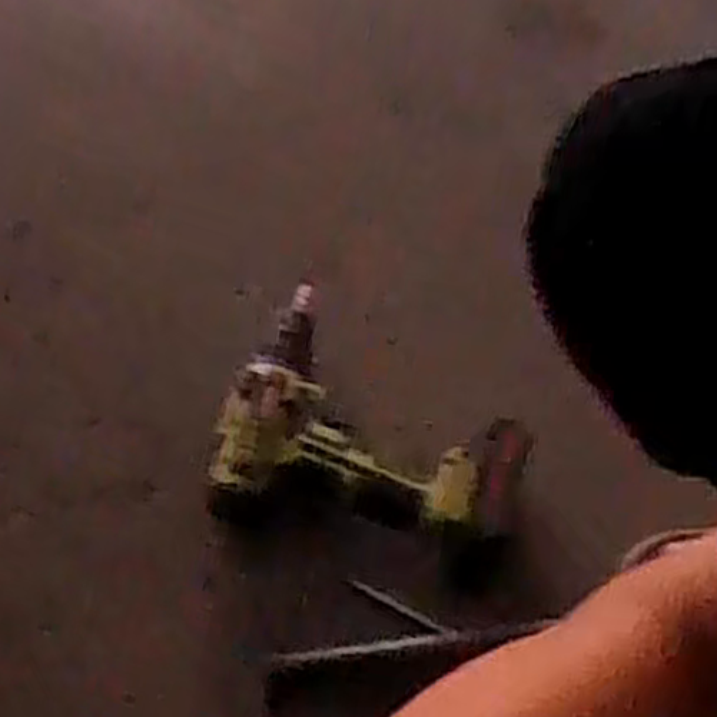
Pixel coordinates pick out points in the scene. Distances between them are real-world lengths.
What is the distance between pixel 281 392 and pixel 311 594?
143 millimetres

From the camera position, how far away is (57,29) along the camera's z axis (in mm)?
1180

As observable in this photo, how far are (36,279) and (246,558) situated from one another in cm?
32.2

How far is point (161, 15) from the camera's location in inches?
46.33

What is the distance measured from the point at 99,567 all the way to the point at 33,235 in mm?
321

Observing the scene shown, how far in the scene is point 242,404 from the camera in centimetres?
74.8

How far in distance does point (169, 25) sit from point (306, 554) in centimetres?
69.6

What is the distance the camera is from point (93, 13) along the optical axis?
1167 mm

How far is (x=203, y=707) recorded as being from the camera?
27.96 inches

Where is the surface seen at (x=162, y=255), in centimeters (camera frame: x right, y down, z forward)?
(-16.8, -8.8, 92.2)

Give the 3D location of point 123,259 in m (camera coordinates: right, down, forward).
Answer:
(-0.201, -0.084, 0.916)

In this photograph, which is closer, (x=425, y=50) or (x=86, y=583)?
(x=86, y=583)

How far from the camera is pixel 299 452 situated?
736 millimetres

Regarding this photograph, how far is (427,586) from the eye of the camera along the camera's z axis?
0.723 meters

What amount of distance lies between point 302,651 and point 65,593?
16.8 centimetres

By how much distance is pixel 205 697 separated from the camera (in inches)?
28.03

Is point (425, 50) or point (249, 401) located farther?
point (425, 50)

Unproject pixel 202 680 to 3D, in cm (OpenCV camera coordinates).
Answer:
(-10.6, 22.0, 71.2)

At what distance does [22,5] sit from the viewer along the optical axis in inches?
46.43

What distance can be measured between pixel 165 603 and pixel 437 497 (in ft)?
0.652

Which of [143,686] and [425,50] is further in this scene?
[425,50]
